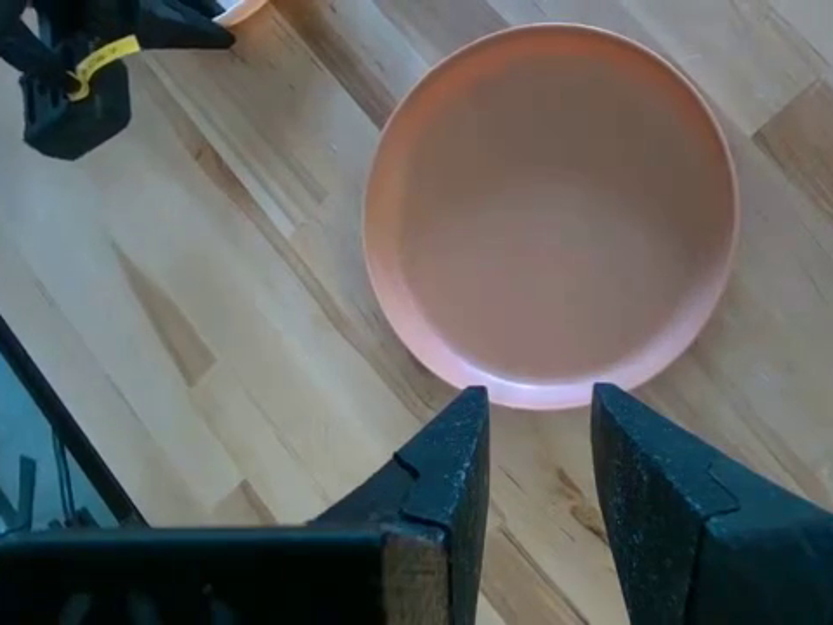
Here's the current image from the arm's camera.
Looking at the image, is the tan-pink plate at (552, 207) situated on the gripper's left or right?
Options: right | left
right
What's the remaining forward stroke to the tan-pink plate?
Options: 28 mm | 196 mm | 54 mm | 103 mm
196 mm
